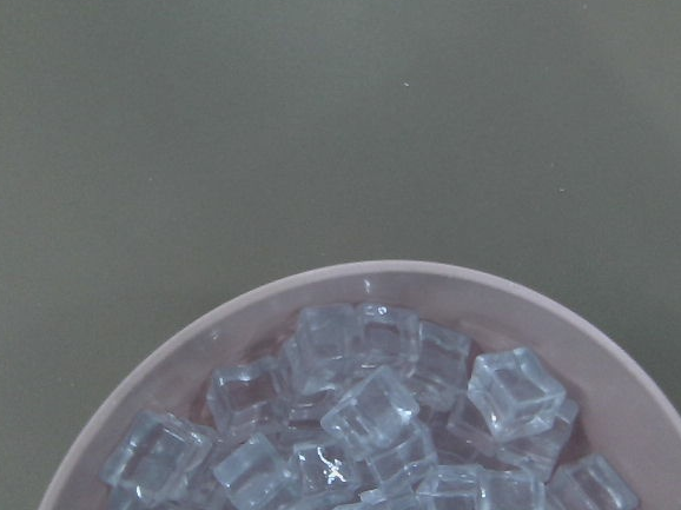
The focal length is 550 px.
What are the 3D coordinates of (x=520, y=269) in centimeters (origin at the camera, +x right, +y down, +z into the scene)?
(8.7, 0.7, 26.4)

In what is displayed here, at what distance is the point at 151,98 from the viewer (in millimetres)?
258

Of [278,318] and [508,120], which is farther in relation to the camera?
[508,120]

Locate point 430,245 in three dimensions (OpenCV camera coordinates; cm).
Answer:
(4.3, -0.4, 26.1)

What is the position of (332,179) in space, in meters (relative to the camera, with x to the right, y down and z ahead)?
(-0.004, -0.036, 0.261)

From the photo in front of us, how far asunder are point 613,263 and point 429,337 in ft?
0.42

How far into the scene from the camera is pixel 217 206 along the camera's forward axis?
0.25m

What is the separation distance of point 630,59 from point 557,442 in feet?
0.70

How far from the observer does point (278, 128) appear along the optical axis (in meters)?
0.26

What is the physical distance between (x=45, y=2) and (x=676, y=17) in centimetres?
32.4

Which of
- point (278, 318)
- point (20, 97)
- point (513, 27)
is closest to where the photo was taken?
point (278, 318)

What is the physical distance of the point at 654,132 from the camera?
0.934ft

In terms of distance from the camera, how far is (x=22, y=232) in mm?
241

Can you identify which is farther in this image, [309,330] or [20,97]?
[20,97]

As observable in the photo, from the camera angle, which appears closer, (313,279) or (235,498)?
(313,279)

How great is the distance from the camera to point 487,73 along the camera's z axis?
0.28m

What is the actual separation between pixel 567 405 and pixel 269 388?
0.339 feet

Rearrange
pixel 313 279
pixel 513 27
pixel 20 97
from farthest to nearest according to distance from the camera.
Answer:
pixel 513 27 → pixel 20 97 → pixel 313 279

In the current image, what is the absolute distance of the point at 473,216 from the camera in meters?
0.27

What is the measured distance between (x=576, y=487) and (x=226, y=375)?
0.418 ft

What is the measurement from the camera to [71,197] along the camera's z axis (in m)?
0.25

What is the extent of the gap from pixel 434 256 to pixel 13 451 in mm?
201

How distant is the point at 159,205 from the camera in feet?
0.82
